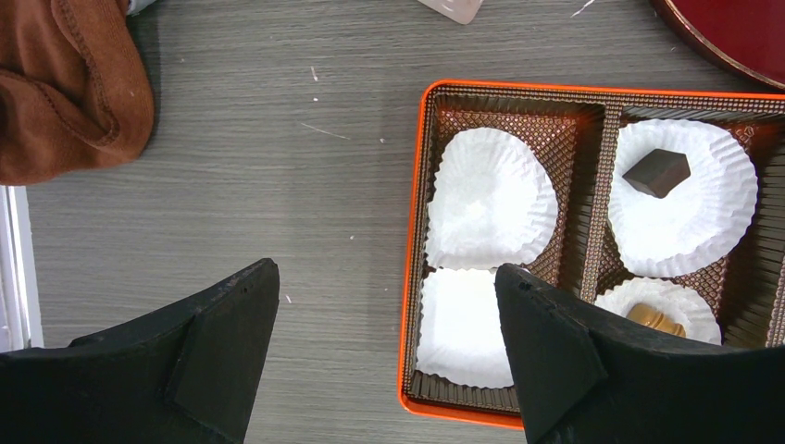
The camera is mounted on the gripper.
<question>My fingers vs the brown cloth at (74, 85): how far apart, left to right? Reply in plain English.</question>
<answer>Around 8.9 inches left.</answer>
<question>My fingers vs the white paper cup at (494, 205): how far apart, left to right? Reply in plain English.</question>
<answer>Around 2.8 inches right.</answer>
<question>My fingers vs the dark block at (658, 173): how far apart, left to right? Reply in plain English.</question>
<answer>Around 6.3 inches right.</answer>
<question>My fingers vs the caramel chocolate at (644, 310): how far apart, left to right? Reply in plain English.</question>
<answer>Around 6.6 inches right.</answer>
<question>Estimate the camera's range to the brown cloth. Reply in plain English.</question>
<answer>Its depth is about 11.2 inches.</answer>
<question>Where along the depth axis is the white paper cup at (494, 205), counting from the camera? Reply in plain English.</question>
<answer>Roughly 10.7 inches from the viewpoint.</answer>
